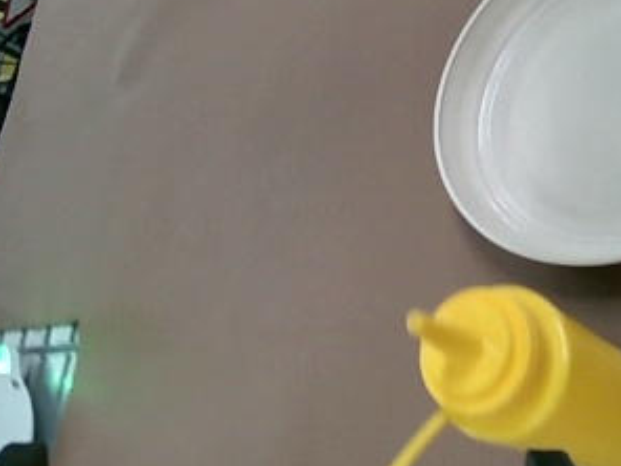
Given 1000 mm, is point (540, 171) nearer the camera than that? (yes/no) yes
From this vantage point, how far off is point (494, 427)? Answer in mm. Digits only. 239
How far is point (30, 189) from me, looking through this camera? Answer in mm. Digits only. 823
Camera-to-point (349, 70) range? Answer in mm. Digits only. 562
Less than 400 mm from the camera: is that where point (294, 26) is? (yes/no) no
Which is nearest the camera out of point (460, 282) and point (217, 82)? point (460, 282)
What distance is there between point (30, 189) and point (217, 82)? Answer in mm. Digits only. 268
